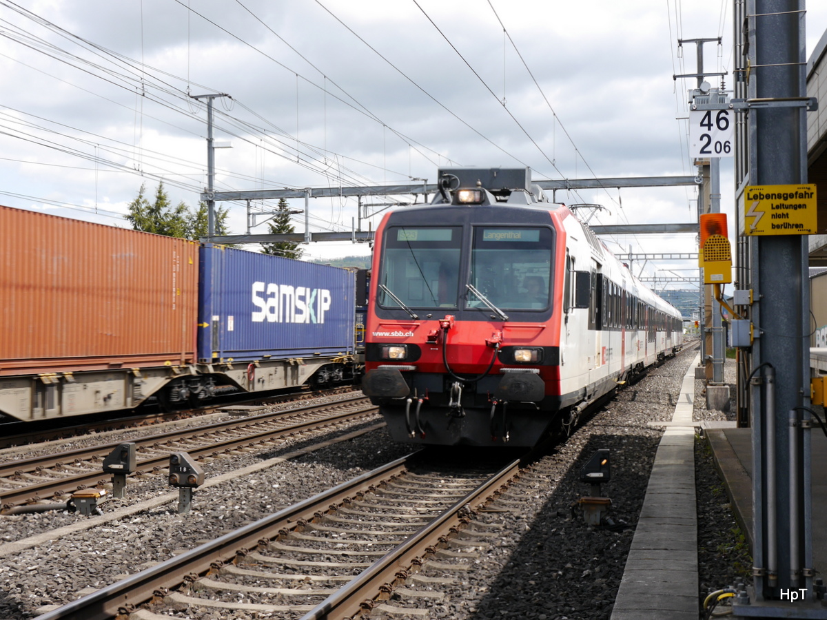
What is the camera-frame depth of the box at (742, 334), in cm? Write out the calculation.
Opposite edges: (741, 319), (741, 347)
Actual size across the line of sight ≈ 15.7 cm
Size in pixels = 347 − 319 = 28 px
Focal length ≈ 1340 px
Distance from the camera = focal length × actual size / size in pixels = 1340 × 15.7 / 28 = 751.4 cm
